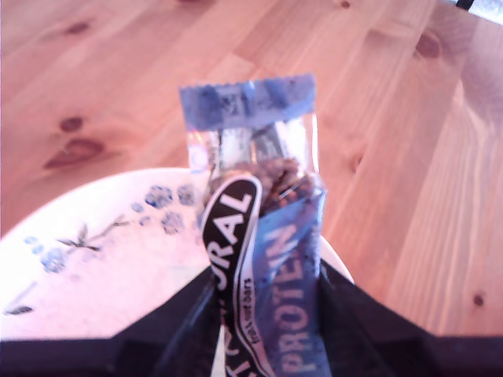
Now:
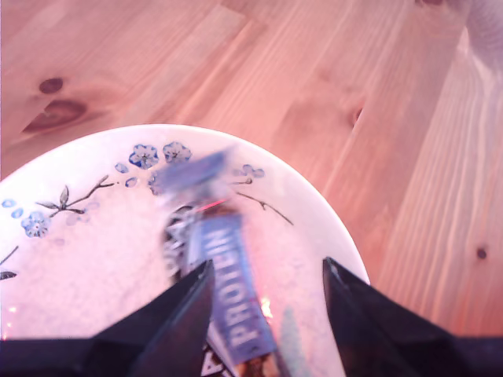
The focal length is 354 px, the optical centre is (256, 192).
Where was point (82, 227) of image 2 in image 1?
[97, 264]
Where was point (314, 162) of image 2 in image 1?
hidden
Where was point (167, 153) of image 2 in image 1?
[180, 194]
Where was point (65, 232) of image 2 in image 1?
[81, 268]
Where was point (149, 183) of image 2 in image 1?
[162, 222]
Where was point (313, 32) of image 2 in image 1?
[318, 81]
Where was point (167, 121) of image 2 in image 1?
[180, 162]
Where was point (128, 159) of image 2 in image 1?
[144, 200]
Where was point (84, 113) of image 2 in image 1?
[101, 152]
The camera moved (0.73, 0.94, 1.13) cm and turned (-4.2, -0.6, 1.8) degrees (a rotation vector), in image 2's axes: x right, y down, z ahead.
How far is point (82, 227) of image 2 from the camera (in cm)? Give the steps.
Match in image 1: (97, 264)
Lens distortion: small
Without the rotation = (97, 264) rotated by (4.2, 0.6, -1.8) degrees = (105, 242)
Parallax in x = 105 - 82 = 23 px
Pixels from centre = 105 - 256 = -151 px
Depth = (focal length × move right - pixels from centre × move ahead) / parallax = (354 × 0.73 - (-151) × 1.13) / 23 = (258.42 - (-170.63)) / 23 = 429.05 / 23 = 18.7 cm
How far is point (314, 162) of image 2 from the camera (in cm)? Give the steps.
Match in image 1: hidden, so can't triangulate
Depth ≈ 23.1 cm
